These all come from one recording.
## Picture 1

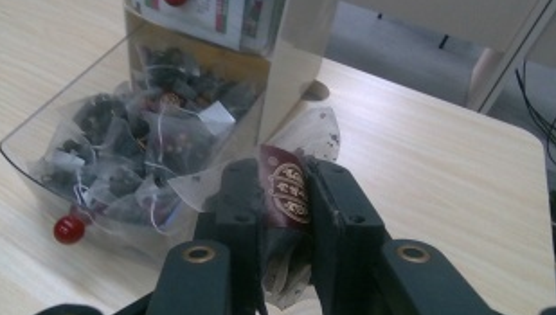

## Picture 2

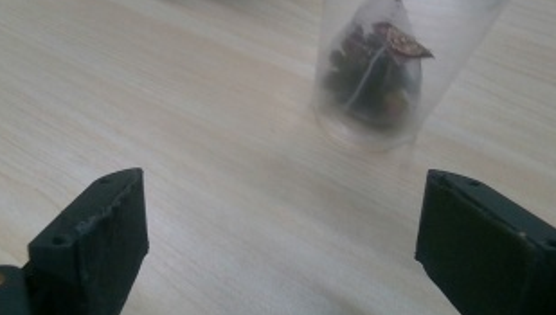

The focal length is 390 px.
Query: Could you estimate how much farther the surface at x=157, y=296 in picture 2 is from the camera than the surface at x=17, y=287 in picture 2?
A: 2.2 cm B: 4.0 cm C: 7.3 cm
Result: C
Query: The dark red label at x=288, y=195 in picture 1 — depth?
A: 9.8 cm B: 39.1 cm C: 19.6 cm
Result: A
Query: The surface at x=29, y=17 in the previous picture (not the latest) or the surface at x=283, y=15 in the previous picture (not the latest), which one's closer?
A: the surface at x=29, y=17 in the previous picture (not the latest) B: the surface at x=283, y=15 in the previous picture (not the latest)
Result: B
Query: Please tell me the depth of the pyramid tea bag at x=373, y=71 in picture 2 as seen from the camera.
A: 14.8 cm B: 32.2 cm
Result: A
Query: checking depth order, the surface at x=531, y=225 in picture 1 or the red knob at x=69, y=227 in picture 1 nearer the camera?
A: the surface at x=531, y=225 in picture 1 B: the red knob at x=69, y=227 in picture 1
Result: B
